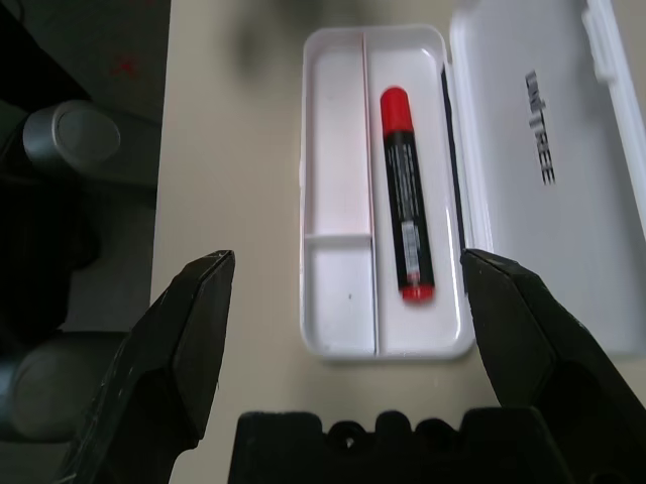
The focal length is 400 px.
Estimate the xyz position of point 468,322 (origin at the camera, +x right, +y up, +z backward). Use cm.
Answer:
(7.7, -4.0, -19.9)

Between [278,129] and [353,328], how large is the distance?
127mm

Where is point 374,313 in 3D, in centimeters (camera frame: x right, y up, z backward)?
(3.0, -3.7, -20.5)

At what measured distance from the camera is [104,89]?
1.13m

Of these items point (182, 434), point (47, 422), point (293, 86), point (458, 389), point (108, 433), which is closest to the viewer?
point (108, 433)

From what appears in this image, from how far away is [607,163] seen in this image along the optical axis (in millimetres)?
137

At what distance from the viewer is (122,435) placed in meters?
0.07

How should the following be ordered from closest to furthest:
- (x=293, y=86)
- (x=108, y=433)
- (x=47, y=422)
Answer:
(x=108, y=433) < (x=293, y=86) < (x=47, y=422)

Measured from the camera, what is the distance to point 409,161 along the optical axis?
216mm

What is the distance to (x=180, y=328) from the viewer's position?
0.276 feet

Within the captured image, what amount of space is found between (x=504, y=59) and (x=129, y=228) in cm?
101.7

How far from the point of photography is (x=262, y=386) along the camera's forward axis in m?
0.20

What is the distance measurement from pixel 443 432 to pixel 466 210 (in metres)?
0.17

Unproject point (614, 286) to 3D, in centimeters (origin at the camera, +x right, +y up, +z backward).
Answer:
(9.8, -1.5, -13.0)

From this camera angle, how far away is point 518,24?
190 mm

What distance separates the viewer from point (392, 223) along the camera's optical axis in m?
0.21

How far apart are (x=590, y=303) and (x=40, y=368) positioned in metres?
0.38

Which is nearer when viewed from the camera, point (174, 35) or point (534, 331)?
point (534, 331)

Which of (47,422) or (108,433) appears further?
(47,422)

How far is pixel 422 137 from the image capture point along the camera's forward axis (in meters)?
0.23

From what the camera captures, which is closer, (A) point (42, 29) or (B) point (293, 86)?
(B) point (293, 86)

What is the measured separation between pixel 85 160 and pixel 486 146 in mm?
361
